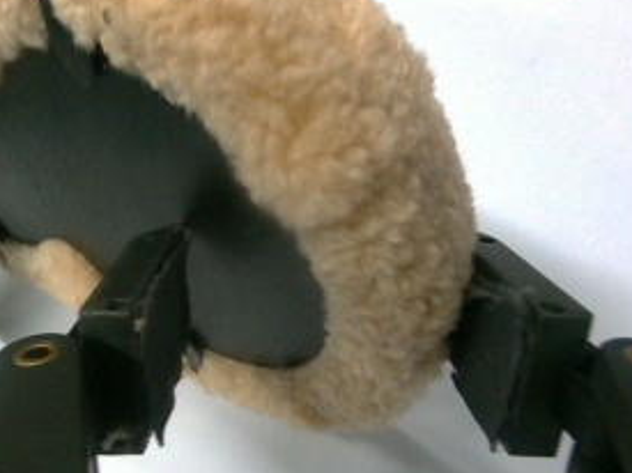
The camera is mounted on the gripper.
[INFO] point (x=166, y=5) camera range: 6.1 cm
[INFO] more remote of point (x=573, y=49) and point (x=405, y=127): Point (x=573, y=49)
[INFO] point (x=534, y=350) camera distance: 7.2 cm
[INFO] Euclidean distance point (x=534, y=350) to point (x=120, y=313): 5.8 cm
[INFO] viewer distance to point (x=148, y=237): 9.1 cm
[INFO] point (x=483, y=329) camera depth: 8.2 cm
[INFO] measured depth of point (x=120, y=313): 6.8 cm
